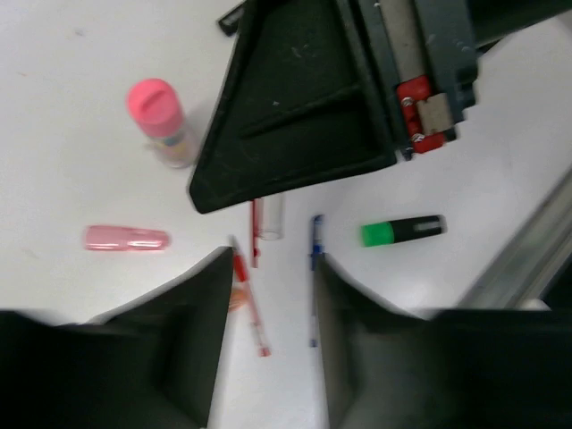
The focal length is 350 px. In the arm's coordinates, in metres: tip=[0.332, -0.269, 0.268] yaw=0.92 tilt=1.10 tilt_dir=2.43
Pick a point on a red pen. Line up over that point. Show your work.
Red pen: pixel (241, 277)
Where the gripper would land: (252, 280)
Error right in the picture ≈ -0.012 m
Error up in the picture ≈ 0.003 m
Picture right, in the arm's axes = (cos(yaw), sin(yaw)) = (cos(0.92), sin(0.92)) = (0.606, 0.796)
Picture up, in the arm's axes = (-sin(yaw), cos(yaw)) = (-0.796, 0.606)
Move = error right × picture right + error up × picture up = -0.012 × (0.606, 0.796) + 0.003 × (-0.796, 0.606) = (-0.010, -0.008) m
New position = tip + move = (0.332, -0.269) + (-0.010, -0.008) = (0.322, -0.277) m
Distance to move = √((-0.010)² + (-0.008)²) = 0.013 m
Lined up to begin with (within 0.02 m)? 0.013 < 0.02, so yes
